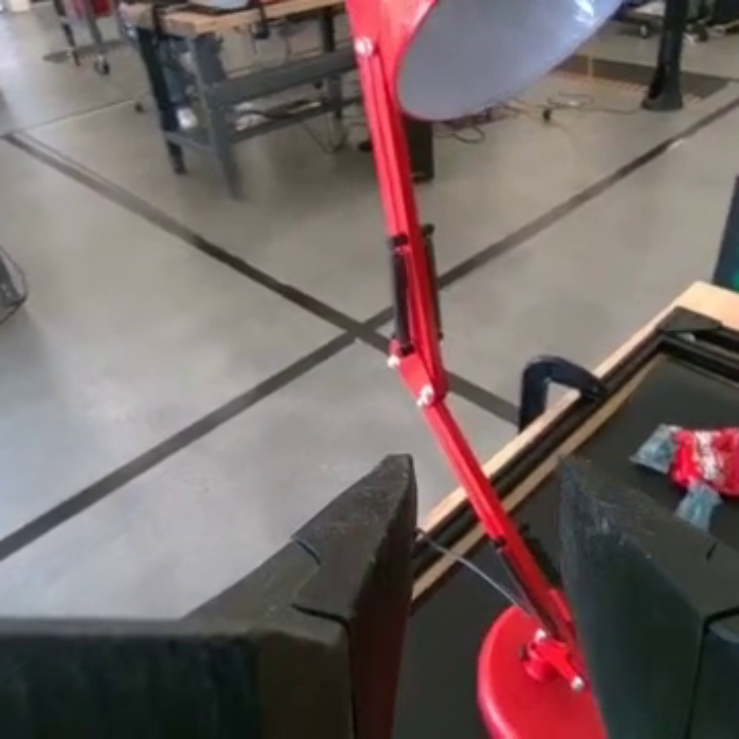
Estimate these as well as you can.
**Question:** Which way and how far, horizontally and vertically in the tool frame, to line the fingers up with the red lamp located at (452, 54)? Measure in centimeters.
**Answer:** Move 0.2 centimeters to the left and 8.8 centimeters up.

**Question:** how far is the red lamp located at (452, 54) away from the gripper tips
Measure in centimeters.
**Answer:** Estimated at 23.7 centimeters.

